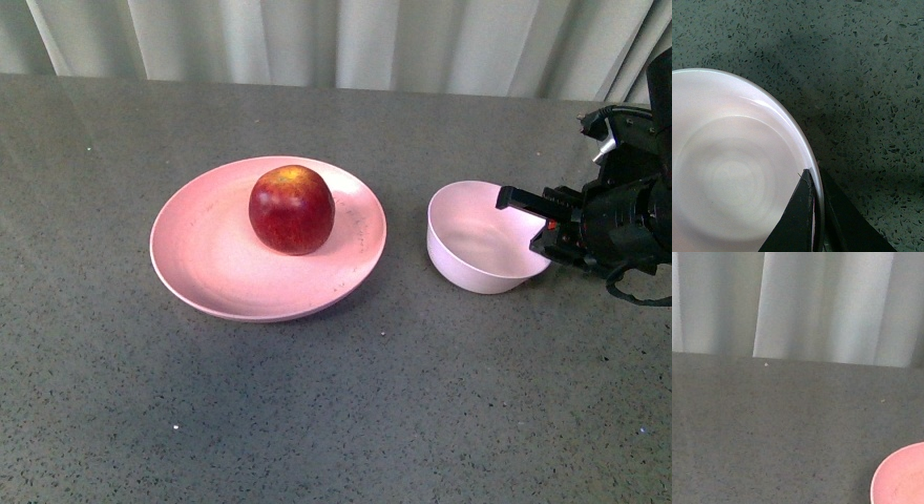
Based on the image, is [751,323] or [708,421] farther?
[751,323]

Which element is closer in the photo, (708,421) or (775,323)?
(708,421)

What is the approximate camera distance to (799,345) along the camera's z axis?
0.748 meters

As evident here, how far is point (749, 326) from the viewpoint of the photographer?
29.12 inches

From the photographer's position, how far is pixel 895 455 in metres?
0.472

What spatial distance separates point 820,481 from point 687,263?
1.302ft

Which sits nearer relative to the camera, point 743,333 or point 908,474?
point 908,474

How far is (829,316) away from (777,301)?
0.096 m

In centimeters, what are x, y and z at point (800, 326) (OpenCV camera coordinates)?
(0.3, -8.6, 72.9)

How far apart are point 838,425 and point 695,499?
0.221m

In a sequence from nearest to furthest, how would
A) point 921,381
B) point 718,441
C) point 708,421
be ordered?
point 718,441
point 708,421
point 921,381

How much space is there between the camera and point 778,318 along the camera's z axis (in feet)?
2.317

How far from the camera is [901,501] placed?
1.435 ft

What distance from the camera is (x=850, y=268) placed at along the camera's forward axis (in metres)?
0.676

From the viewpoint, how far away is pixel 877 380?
2.266ft

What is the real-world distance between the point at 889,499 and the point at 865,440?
0.115 m

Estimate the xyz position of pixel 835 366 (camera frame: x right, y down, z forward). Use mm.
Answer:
(62, -18, 734)

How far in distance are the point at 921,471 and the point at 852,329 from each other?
301 millimetres

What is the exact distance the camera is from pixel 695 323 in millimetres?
719

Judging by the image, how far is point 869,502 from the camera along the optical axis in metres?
0.438

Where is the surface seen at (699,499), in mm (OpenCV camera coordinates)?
(-102, 125, 424)

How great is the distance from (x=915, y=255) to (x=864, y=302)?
0.312 ft

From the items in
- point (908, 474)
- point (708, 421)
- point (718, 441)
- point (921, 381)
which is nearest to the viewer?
point (908, 474)
